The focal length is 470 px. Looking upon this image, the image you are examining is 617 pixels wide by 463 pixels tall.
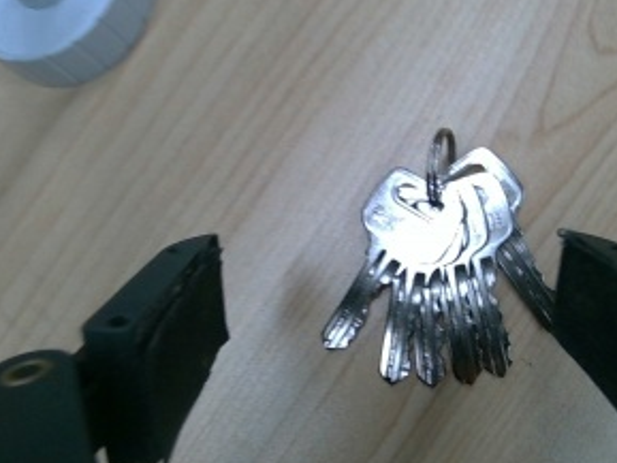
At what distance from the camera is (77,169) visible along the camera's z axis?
0.15m

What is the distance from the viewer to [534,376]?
0.369 ft

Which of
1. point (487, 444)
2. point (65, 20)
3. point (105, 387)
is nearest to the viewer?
point (105, 387)

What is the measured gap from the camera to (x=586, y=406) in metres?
0.11

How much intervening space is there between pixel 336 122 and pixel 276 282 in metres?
0.05

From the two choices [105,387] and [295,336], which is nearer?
[105,387]

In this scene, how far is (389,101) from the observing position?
13.2cm

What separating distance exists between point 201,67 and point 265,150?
3.6cm

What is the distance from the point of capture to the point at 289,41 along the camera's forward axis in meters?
0.14

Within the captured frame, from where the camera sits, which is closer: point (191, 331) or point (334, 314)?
point (191, 331)

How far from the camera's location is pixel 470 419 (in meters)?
0.12

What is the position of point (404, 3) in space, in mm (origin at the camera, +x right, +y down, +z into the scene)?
(29, -68, 136)

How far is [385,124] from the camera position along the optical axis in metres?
0.13

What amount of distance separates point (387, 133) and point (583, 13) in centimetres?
6.4

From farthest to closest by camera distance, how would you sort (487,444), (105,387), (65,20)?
(65,20)
(487,444)
(105,387)

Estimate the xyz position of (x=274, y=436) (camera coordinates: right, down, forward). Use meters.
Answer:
(-0.009, 0.055, 0.125)

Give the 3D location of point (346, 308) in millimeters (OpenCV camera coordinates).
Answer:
(11, 21, 126)

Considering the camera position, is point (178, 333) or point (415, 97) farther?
point (415, 97)

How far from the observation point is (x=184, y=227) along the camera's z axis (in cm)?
14.1

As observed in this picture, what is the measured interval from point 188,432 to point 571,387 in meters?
0.10

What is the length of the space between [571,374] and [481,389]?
0.073 ft

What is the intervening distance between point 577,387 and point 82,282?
5.59 inches

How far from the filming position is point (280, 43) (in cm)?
14.3
